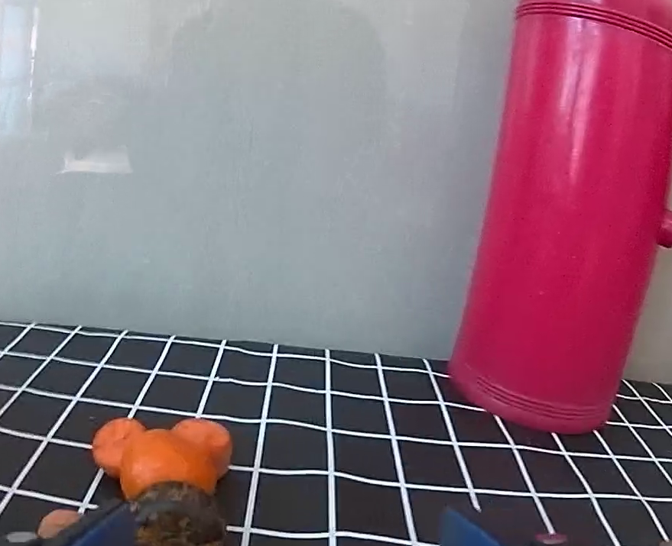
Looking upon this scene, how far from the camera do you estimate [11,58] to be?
0.400 meters

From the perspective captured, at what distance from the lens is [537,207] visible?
35.6 centimetres

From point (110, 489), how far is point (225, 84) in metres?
0.308

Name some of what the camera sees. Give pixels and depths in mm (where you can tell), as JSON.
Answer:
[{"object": "dark wrinkled fruit", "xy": [181, 531], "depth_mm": 190}, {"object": "small brown fruit", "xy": [56, 521]}, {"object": "tall red thermos jug", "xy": [586, 184], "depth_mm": 337}]

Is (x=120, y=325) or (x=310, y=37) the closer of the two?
(x=310, y=37)

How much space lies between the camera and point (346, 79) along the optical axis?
16.71 inches

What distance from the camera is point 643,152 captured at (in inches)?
12.82

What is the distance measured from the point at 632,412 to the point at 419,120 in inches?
11.37

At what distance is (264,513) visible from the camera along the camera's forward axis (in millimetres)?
248

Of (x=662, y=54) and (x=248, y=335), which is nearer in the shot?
(x=662, y=54)

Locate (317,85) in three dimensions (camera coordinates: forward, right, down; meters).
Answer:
(0.425, -0.012, -0.146)

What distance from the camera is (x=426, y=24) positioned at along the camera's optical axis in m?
0.415

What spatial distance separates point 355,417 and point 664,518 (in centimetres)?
20.8

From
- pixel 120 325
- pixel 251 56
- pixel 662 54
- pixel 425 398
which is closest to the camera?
pixel 662 54

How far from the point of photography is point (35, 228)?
438 mm

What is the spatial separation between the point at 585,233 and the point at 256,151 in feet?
0.812

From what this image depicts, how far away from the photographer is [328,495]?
268 mm

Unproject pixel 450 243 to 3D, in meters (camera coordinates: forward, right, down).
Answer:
(0.461, 0.094, -0.025)
